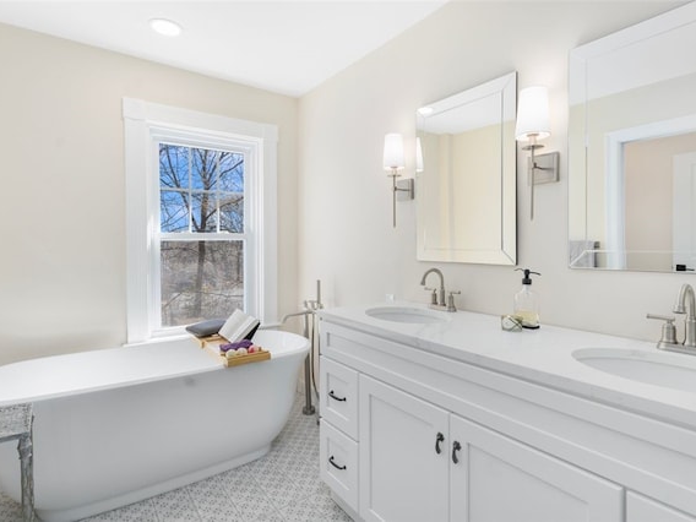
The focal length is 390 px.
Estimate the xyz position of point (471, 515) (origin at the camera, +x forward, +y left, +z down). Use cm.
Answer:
(122, -39, 80)

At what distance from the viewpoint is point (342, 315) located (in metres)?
1.79

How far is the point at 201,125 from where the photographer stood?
2.87 meters

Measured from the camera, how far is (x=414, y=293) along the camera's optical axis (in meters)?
2.25

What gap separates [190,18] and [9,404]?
6.85 feet

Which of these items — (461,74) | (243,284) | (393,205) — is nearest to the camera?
(461,74)

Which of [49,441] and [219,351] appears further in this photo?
[219,351]

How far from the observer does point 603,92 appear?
4.64 ft

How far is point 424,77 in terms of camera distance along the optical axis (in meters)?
2.15

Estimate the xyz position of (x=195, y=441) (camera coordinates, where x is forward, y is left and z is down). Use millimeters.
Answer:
(2011, 793, 940)

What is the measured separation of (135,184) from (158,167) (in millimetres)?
268

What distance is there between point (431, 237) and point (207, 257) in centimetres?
184

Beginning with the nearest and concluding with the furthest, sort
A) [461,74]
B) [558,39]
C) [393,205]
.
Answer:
[558,39] → [461,74] → [393,205]

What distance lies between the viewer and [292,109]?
10.9 feet

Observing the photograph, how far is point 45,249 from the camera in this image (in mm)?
2371

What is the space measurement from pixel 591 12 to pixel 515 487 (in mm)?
1657

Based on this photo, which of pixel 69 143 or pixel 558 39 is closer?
pixel 558 39

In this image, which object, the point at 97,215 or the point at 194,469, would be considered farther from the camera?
the point at 97,215

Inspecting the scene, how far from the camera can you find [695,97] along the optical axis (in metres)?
1.21

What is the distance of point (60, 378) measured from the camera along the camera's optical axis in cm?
222

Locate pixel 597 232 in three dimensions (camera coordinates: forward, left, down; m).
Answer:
(1.44, -0.92, -0.11)

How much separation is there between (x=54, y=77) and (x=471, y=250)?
8.82ft

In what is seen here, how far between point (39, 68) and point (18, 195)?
79 centimetres
